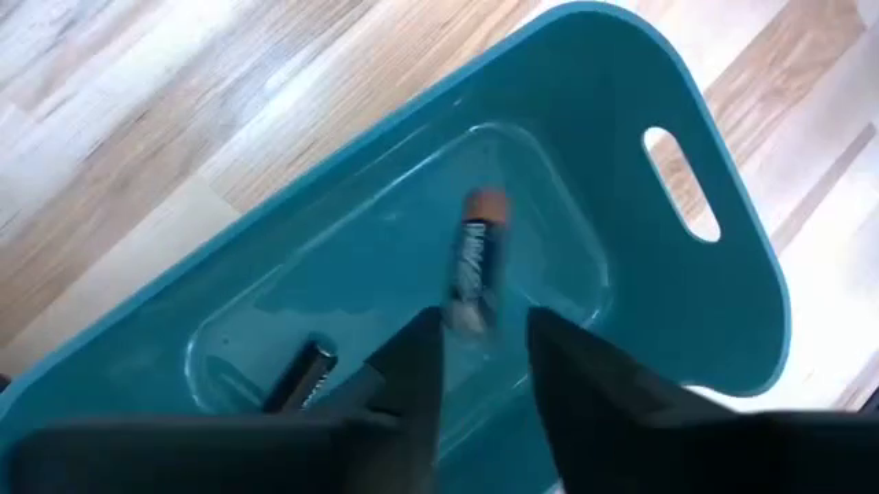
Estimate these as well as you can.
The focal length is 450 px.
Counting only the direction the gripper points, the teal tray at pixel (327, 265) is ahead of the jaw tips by 8.0 cm.
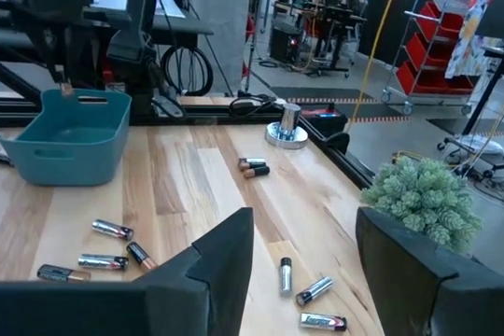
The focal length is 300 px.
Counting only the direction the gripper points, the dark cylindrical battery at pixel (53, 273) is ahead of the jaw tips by 15.3 cm.
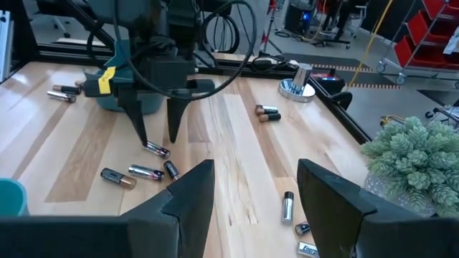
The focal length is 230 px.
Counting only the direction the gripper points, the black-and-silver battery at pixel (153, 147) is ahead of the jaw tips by 24.3 cm.
